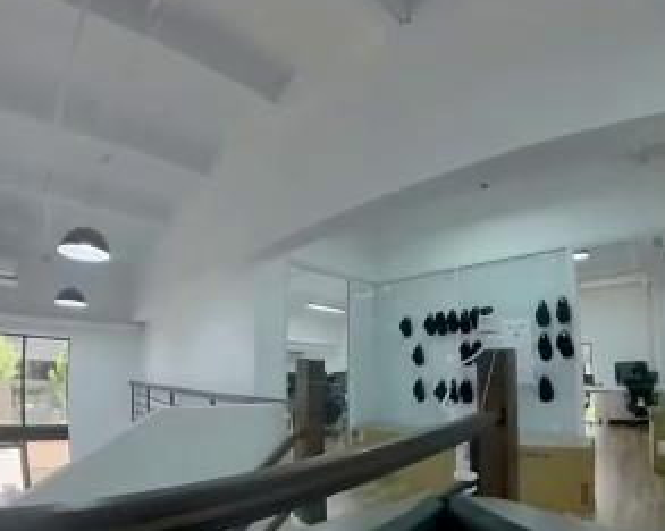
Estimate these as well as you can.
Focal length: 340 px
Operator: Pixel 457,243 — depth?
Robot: Pixel 457,243 sits about 3.594m away.
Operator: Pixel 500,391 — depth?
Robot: Pixel 500,391 sits about 1.181m away.
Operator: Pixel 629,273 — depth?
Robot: Pixel 629,273 sits about 4.239m away.
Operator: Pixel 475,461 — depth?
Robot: Pixel 475,461 sits about 0.993m away.
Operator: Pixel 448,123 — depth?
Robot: Pixel 448,123 sits about 1.646m away.
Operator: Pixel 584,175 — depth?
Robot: Pixel 584,175 sits about 2.717m away.
